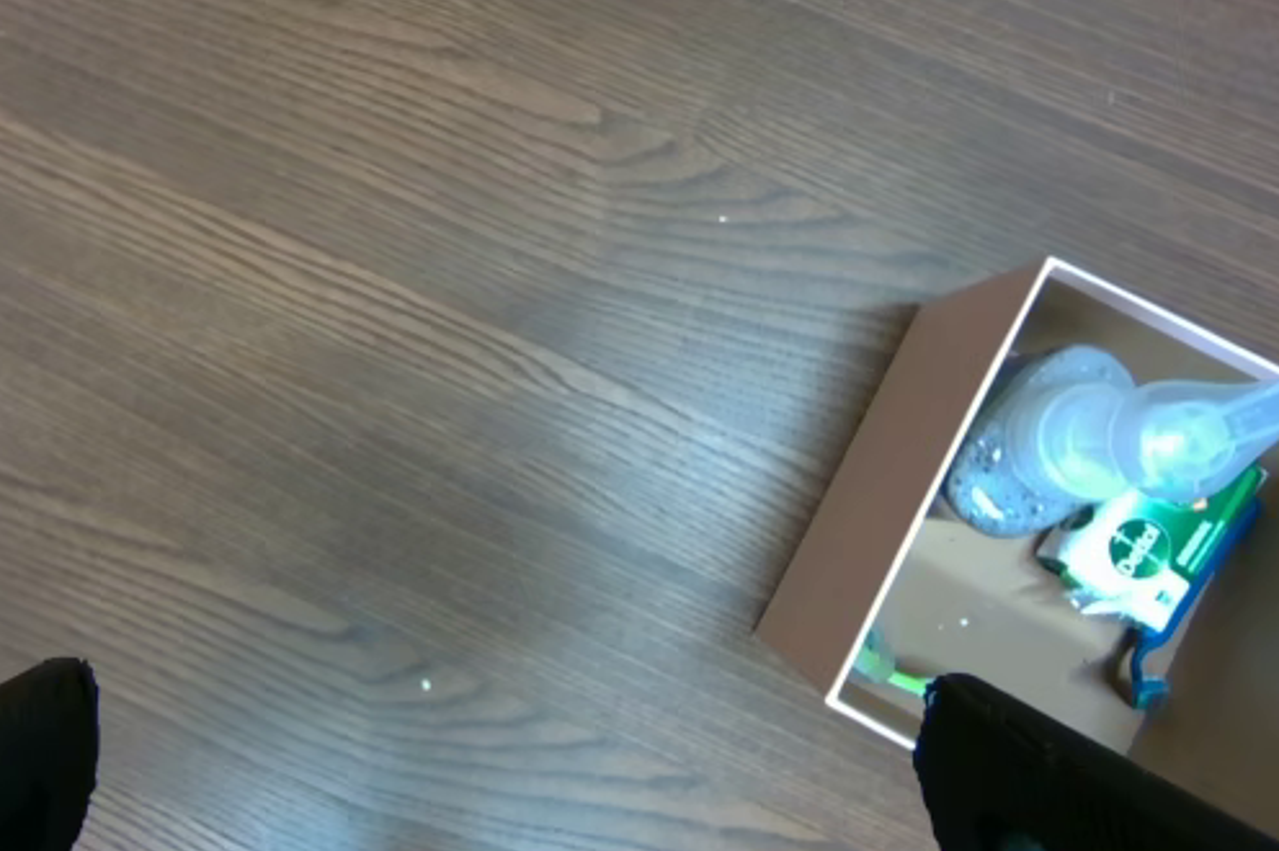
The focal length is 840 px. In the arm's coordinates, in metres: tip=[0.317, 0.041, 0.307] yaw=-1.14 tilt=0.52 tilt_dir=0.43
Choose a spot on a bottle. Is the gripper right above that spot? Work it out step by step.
Bottle: at (1084, 434)
Where the gripper would land: (513, 517)
Gap right in the image ≈ 0.186 m
Gap up in the image ≈ 0.037 m
Image right, in the arm's axes = (cos(yaw), sin(yaw)) = (cos(-1.14), sin(-1.14)) = (0.418, -0.909)
Image up, in the arm's axes = (-sin(yaw), cos(yaw)) = (0.909, 0.418)
Move = gap right × image right + gap up × image up = 0.186 × (0.418, -0.909) + 0.037 × (0.909, 0.418) = (0.111, -0.154) m
Goal = tip + move = (0.317, 0.041) + (0.111, -0.154) = (0.428, -0.113) m
Length of the move = √(0.111² + (-0.154)²) = 0.190 m
Lined up (within 0.02 m)? 0.190 ≥ 0.02, so no
